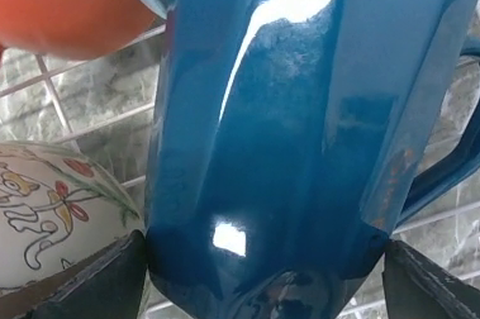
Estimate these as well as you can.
Input: What forward advance puts the fingertips level with the dark blue mug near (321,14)?
Output: 13 mm
Input: Quick one: lateral offset from the jaws to the dark blue mug?
Output: Right 13 mm
